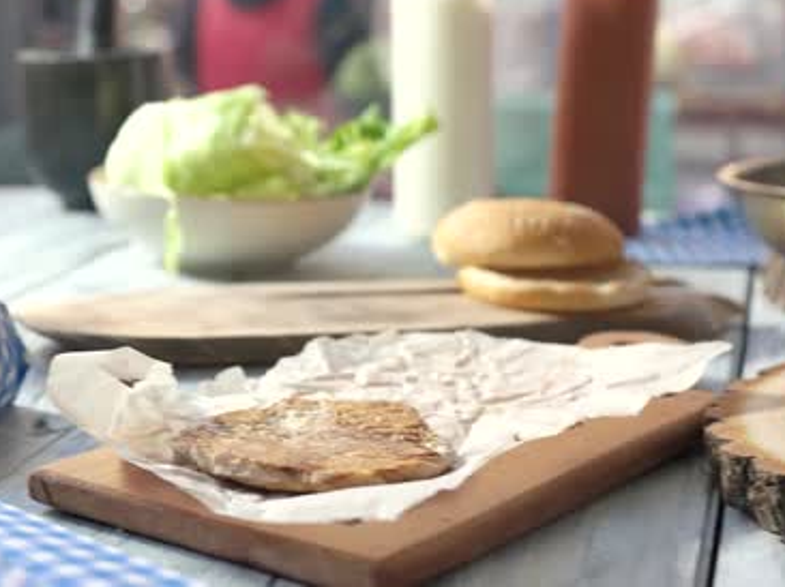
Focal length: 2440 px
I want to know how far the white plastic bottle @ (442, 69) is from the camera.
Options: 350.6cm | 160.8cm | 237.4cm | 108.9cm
160.8cm
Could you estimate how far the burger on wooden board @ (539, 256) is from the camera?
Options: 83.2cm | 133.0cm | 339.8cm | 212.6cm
133.0cm
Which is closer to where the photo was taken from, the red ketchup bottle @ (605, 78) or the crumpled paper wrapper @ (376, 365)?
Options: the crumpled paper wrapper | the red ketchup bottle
the crumpled paper wrapper
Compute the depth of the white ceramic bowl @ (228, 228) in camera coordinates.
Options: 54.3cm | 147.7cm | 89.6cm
147.7cm
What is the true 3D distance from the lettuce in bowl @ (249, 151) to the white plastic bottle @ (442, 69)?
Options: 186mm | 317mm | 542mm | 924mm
186mm
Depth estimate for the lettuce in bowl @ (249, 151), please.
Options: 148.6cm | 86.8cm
148.6cm
